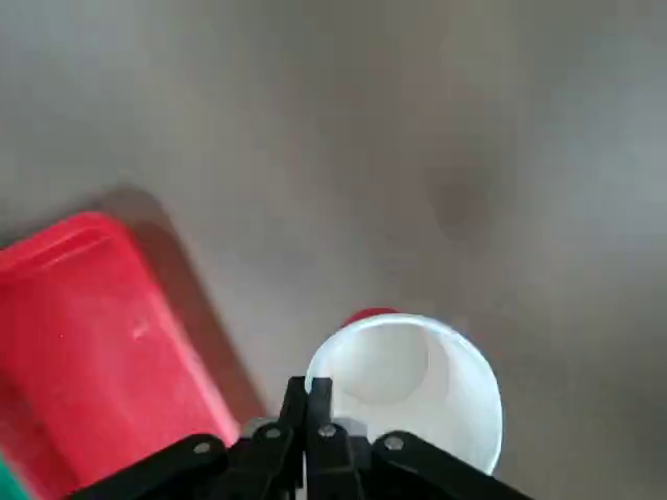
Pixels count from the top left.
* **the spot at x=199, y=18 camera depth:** 11.6 in
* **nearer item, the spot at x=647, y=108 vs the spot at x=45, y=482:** the spot at x=647, y=108
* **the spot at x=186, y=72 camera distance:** 12.1 in
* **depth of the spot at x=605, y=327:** 12.2 in
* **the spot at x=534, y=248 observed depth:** 11.9 in
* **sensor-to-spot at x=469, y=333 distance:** 13.0 in
